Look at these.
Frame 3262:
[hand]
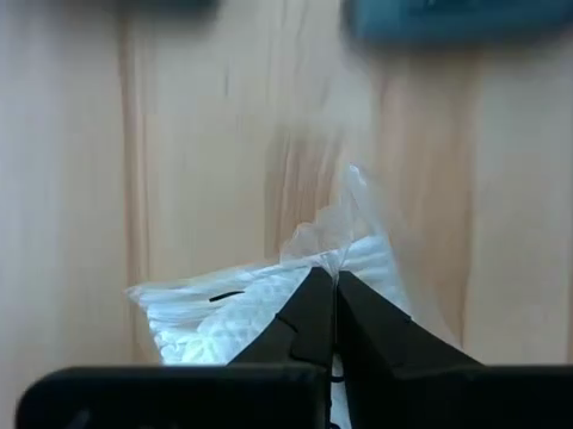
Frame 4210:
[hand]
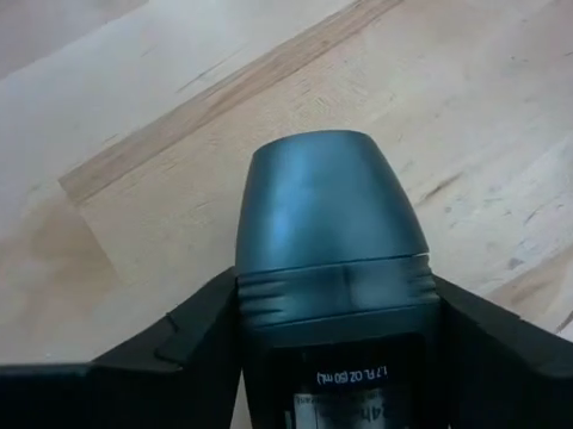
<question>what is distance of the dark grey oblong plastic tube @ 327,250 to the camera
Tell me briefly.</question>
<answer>Looks like 7.8 cm.</answer>
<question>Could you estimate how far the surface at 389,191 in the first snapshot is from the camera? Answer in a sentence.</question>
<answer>It's about 15.5 cm away.</answer>
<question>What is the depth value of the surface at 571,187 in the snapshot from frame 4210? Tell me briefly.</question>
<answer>Approximately 12.4 cm.</answer>
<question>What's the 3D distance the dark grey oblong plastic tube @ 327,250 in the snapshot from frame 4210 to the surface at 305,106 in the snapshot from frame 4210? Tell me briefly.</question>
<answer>Roughly 6.7 cm.</answer>
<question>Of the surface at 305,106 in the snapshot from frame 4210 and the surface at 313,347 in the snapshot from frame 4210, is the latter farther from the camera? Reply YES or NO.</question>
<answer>NO</answer>
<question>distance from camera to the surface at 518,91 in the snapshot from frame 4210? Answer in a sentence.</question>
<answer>The depth is 13.3 cm.</answer>
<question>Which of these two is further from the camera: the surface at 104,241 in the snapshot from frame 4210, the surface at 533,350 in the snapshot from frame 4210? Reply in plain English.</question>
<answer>The surface at 104,241 in the snapshot from frame 4210, I'd say.</answer>
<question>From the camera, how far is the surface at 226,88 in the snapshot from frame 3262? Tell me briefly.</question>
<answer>15.3 cm or so.</answer>
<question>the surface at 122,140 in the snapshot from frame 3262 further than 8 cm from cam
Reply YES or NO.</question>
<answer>YES</answer>
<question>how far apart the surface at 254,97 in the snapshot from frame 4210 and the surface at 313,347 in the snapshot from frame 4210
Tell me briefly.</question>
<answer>8.6 cm</answer>
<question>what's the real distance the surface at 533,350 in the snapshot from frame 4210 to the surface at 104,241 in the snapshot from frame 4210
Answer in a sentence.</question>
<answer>That's roughly 10.9 cm.</answer>
